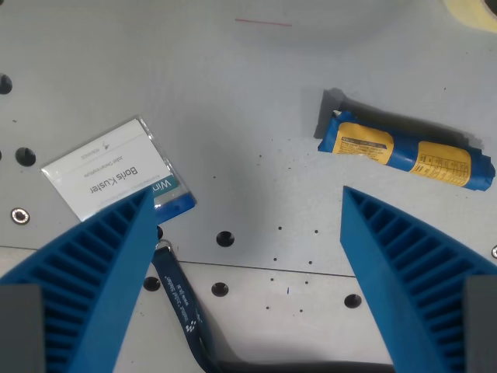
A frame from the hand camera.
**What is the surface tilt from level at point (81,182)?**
0 degrees.

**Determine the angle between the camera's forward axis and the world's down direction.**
24 degrees.

